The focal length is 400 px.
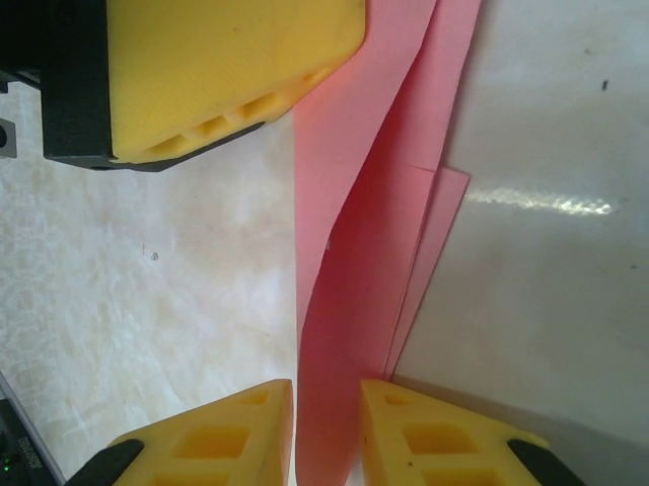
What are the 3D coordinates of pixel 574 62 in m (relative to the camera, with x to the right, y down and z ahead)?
(0.040, -0.030, 0.064)

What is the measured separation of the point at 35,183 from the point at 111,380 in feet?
0.483

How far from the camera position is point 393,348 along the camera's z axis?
8.7cm

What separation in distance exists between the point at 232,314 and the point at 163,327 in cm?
4.7

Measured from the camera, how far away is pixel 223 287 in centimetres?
13.0

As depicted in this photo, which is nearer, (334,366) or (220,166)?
(334,366)

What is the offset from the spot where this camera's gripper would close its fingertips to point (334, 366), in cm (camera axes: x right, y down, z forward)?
(0.2, -0.7, 0.1)

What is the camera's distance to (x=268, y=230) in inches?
4.50

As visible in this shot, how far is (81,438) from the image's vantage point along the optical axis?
234 millimetres

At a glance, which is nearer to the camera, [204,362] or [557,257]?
[557,257]

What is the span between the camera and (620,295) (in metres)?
0.062

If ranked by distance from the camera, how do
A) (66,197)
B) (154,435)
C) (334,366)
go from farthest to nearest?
(66,197) > (334,366) > (154,435)

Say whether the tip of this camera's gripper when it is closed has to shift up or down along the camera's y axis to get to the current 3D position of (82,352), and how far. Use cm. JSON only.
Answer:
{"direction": "down", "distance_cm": 2.4}

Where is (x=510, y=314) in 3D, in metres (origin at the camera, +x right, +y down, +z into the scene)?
(0.034, 0.012, 0.073)

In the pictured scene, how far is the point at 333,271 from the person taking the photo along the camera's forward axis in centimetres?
9.3

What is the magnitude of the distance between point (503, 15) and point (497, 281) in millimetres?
48

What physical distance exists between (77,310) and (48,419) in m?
0.117

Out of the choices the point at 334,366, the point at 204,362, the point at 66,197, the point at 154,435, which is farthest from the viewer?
the point at 66,197

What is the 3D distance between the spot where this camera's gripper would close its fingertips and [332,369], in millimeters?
7

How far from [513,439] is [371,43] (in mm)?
79

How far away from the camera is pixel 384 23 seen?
0.264ft

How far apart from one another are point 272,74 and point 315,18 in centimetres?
1.4

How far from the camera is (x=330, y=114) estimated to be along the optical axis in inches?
3.65

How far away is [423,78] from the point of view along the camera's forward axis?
0.079 m

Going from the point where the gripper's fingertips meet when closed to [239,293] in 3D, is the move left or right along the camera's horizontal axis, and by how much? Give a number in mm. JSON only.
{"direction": "left", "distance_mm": 27}

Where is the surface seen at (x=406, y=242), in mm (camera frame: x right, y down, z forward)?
(17, -1, 83)
